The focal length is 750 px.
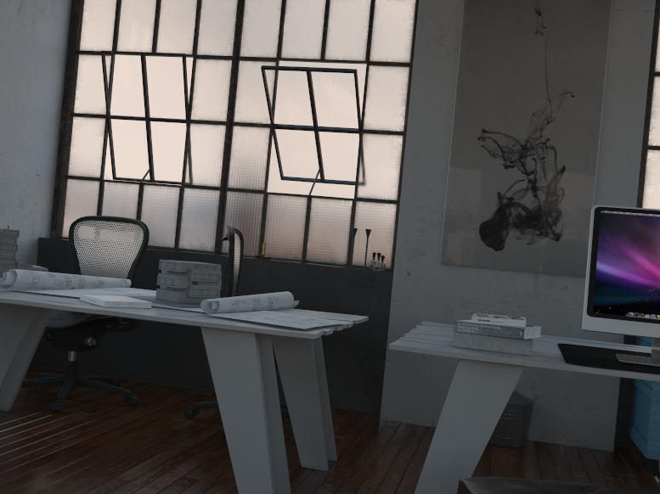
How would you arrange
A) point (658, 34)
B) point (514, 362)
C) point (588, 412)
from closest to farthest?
point (514, 362) → point (588, 412) → point (658, 34)

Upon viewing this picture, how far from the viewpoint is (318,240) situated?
16.5 feet

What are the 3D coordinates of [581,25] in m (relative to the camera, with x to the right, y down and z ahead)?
(1.46, -1.29, 4.36)

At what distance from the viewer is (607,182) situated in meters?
4.31

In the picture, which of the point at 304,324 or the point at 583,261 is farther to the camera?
the point at 583,261

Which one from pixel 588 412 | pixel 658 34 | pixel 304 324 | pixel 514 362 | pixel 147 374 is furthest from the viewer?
pixel 147 374

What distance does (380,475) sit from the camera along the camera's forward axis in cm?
339

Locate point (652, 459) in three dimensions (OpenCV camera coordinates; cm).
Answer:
(180, 119, 416)

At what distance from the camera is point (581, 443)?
4304 mm

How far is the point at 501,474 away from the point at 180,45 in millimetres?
3545

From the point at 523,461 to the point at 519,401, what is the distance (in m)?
0.37

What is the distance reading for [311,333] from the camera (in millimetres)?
2603

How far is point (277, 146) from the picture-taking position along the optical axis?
17.1ft

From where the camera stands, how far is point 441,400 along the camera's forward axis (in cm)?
449

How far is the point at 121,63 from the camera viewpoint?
5.23 meters

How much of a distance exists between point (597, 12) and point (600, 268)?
218 cm

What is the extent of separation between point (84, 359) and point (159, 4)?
2.53 m

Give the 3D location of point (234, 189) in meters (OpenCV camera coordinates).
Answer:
(-0.65, -0.39, 5.15)

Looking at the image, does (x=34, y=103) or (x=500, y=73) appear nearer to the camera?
(x=500, y=73)

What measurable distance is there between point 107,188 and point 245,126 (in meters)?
1.11

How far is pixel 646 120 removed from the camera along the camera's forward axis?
454cm

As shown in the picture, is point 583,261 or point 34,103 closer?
point 583,261

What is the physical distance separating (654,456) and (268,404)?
2185mm
